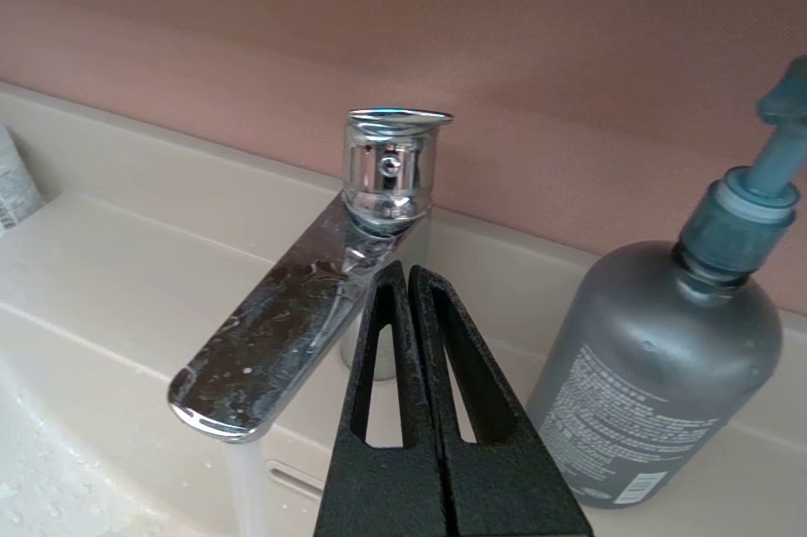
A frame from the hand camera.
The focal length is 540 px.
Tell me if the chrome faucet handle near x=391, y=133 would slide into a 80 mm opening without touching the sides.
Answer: yes
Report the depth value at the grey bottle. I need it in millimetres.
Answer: 190
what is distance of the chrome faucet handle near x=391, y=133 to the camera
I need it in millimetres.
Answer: 231
